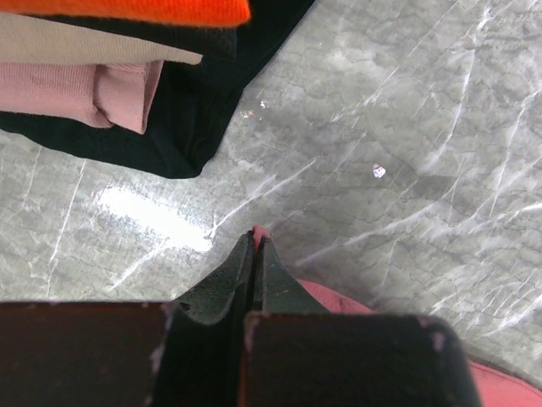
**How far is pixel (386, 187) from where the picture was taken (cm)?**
About 18.2 cm.

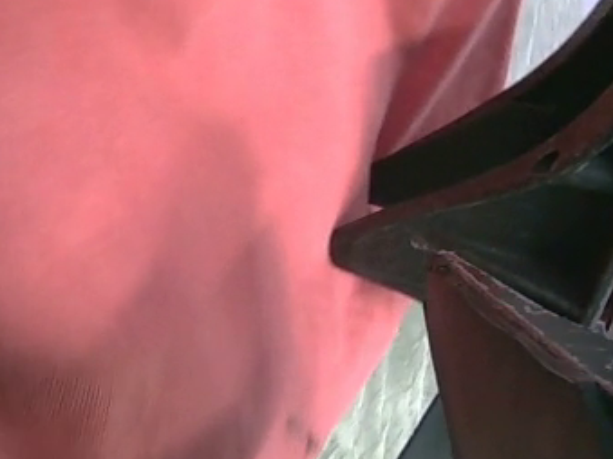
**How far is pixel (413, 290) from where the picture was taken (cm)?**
About 22.9 cm.

